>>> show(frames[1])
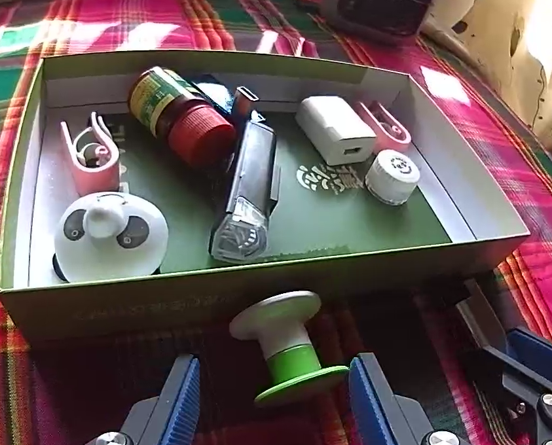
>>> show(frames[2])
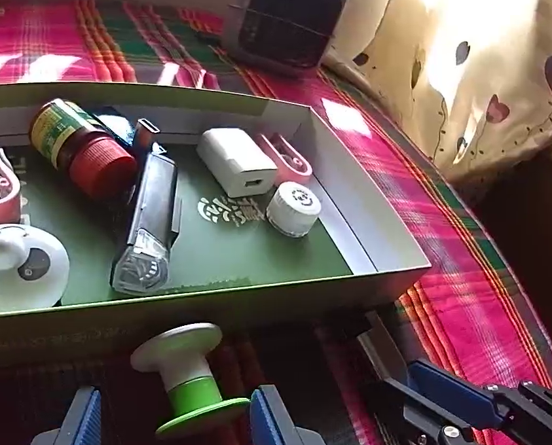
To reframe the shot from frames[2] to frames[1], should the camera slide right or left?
left
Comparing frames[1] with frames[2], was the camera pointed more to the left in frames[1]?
yes
